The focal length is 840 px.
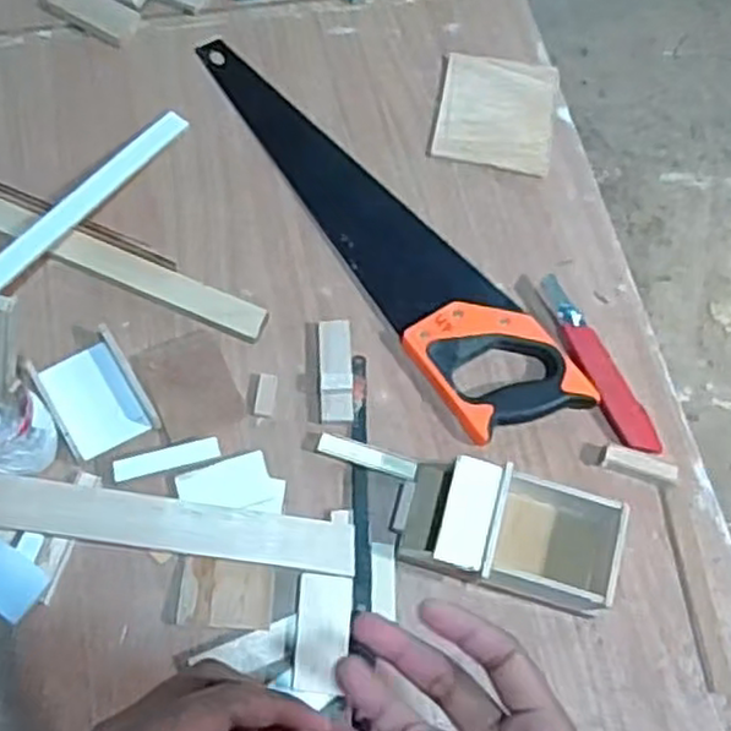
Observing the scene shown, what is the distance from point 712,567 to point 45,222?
64.5cm

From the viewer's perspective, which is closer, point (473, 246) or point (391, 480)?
point (391, 480)

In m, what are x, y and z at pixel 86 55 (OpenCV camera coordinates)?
(-0.293, -0.324, 0.870)

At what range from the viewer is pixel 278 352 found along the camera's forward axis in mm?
759

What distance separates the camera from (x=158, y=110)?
854 millimetres

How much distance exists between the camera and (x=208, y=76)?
2.889 ft

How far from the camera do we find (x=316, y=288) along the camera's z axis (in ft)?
2.60

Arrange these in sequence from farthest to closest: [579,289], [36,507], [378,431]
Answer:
1. [579,289]
2. [378,431]
3. [36,507]

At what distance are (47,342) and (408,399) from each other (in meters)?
0.33

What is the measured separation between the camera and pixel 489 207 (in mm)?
852

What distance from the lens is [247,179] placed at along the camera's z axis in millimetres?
839

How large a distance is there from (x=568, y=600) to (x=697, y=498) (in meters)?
0.17

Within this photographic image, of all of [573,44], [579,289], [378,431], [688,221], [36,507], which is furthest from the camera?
[573,44]

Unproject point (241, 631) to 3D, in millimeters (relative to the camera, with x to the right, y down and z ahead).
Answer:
(-97, 208, 652)

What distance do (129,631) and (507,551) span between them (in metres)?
0.31

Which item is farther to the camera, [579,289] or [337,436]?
[579,289]

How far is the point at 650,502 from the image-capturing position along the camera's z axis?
0.74 m

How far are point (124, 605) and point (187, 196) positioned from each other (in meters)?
0.39

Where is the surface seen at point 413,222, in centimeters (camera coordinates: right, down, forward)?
(4.5, -13.8, 82.4)

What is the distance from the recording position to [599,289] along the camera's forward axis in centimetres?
82.7

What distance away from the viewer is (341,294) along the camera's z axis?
2.596 ft

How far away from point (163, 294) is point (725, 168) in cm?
151.8
